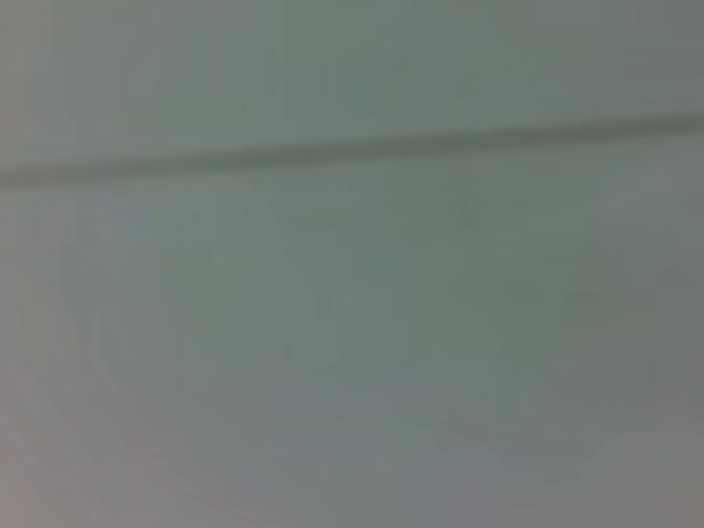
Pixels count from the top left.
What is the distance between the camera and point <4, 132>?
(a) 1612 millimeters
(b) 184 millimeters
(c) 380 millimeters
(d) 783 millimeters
c
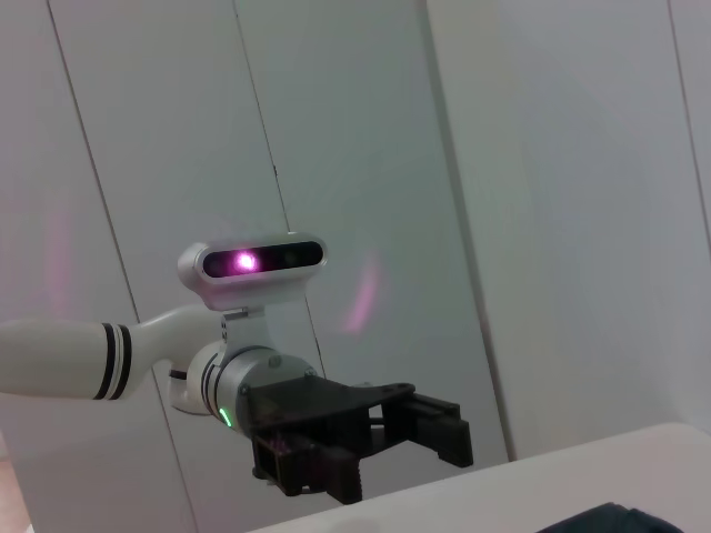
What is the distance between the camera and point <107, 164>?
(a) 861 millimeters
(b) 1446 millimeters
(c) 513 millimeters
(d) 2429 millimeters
b
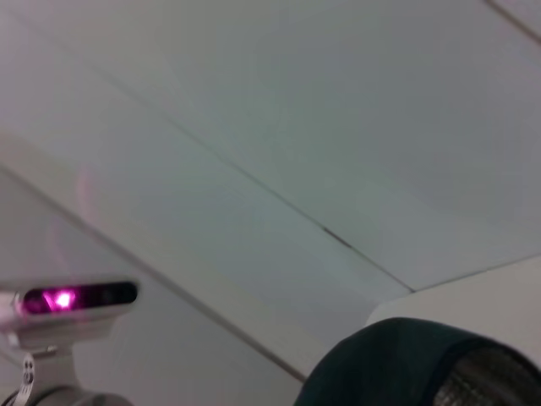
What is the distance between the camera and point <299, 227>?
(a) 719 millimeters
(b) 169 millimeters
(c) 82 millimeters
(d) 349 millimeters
a
